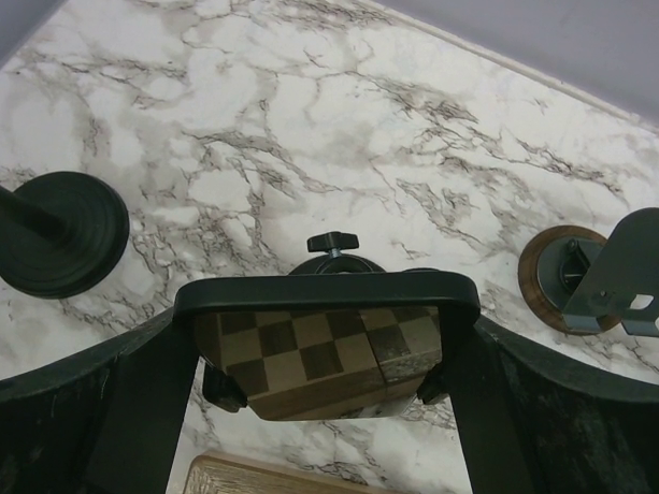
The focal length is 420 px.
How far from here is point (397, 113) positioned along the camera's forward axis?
402 millimetres

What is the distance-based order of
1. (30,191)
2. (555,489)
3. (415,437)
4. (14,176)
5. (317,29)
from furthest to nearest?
(317,29)
(14,176)
(30,191)
(415,437)
(555,489)

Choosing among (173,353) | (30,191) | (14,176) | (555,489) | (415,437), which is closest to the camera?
(555,489)

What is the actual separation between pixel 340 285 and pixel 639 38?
1.309 feet

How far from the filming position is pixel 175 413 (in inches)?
4.92

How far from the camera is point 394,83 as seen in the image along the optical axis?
1.354ft

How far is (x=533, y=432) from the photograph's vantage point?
0.072m

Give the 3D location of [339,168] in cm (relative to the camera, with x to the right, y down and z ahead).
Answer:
(0.9, -7.2, 38.5)

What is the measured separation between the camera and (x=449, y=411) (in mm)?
321

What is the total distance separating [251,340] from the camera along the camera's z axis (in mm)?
119

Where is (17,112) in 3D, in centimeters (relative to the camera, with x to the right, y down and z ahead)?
(-30.0, -13.0, 40.7)

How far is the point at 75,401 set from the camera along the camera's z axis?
0.079m

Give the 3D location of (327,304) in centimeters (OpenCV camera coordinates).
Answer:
(0.0, 1.4, 10.5)

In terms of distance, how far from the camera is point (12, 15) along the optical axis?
0.452 metres

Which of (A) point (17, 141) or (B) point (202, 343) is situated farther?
(A) point (17, 141)

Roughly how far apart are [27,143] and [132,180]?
11.3 centimetres

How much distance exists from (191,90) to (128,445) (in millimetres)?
382

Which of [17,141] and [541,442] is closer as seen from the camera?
[541,442]

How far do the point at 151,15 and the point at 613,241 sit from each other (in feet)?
1.546

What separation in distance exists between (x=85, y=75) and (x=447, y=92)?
14.08 inches

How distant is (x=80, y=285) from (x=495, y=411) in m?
0.350

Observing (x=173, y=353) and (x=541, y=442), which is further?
(x=173, y=353)

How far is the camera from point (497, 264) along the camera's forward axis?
0.355 m
